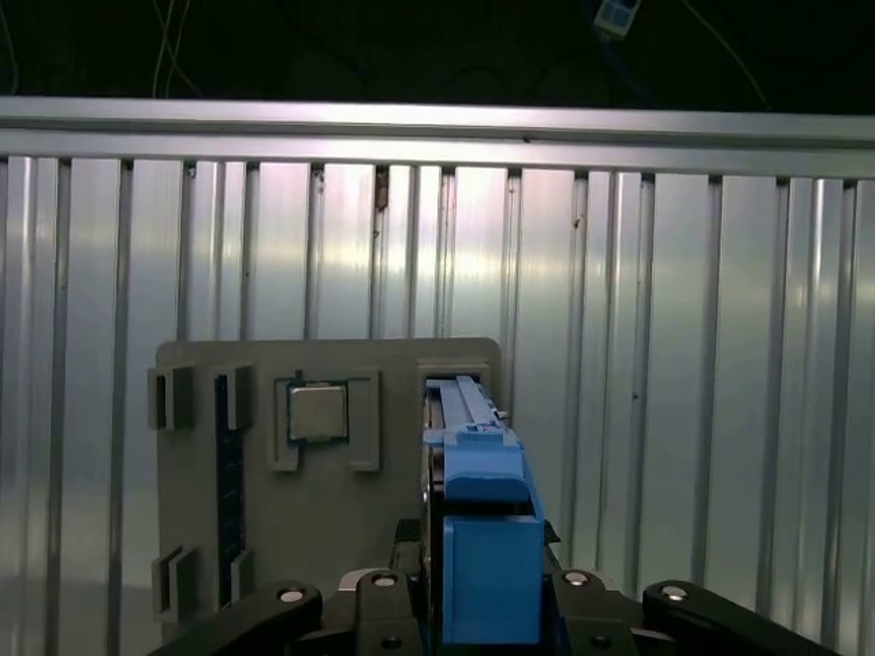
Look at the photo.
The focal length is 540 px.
the stand @ (192, 463) / the square chip @ (319, 409) distance	3.5 inches
the square chip @ (319, 409) width across	1.3 inches
front-most of the stand @ (192, 463), the disk @ (480, 535)	the disk
